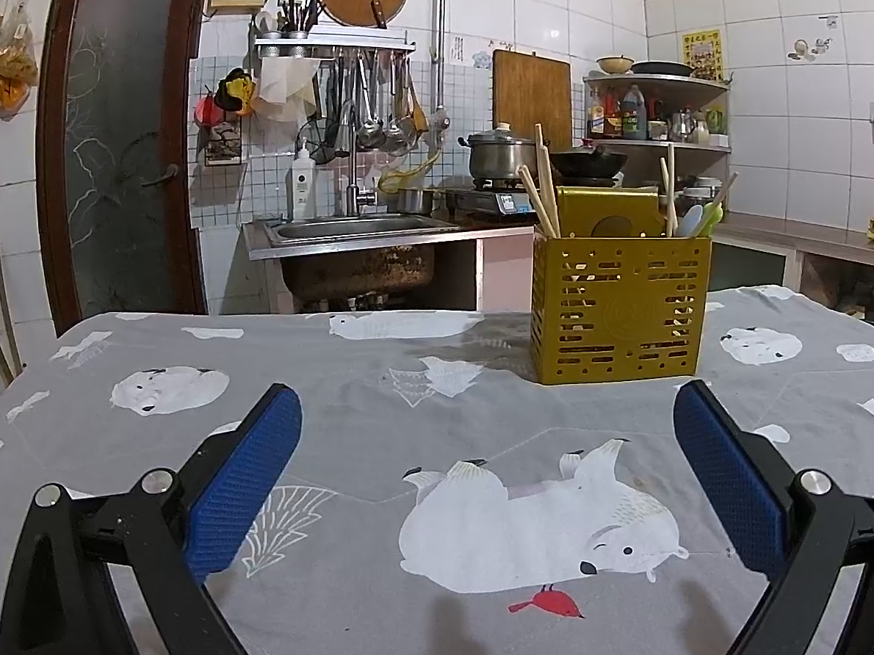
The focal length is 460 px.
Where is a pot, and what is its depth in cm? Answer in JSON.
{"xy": [499, 152], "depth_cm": 146.6}
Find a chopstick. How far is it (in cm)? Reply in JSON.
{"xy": [543, 222], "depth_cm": 34.3}
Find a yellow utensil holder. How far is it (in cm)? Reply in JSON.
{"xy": [617, 305], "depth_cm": 36.5}
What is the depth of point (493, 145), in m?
1.464
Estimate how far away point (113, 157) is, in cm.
112.8
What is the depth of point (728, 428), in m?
0.077
